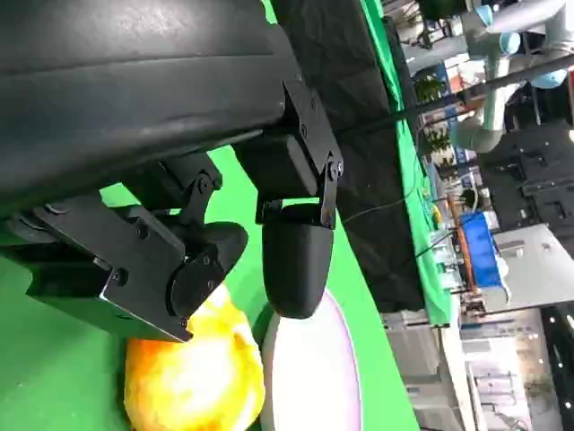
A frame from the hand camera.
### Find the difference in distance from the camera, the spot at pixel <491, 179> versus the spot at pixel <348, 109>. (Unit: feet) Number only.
4.9

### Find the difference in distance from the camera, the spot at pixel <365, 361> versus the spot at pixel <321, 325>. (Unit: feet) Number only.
0.4

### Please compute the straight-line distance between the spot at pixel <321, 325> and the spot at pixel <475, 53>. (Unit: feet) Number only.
4.8

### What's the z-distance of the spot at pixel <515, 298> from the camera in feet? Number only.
4.4

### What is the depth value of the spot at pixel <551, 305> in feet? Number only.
4.1

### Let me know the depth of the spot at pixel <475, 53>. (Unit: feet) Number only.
4.7

